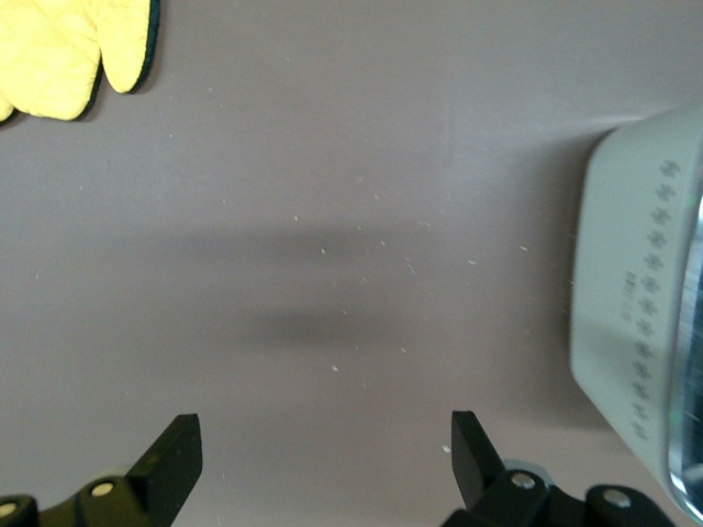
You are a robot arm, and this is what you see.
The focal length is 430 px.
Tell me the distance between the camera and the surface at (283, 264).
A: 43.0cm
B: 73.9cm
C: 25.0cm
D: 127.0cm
A

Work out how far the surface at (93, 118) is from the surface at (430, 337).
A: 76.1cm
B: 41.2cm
B

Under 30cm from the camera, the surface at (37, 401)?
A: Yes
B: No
B

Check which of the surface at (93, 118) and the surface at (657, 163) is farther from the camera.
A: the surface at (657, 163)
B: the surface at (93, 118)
B

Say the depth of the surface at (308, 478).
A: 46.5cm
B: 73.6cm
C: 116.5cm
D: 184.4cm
A

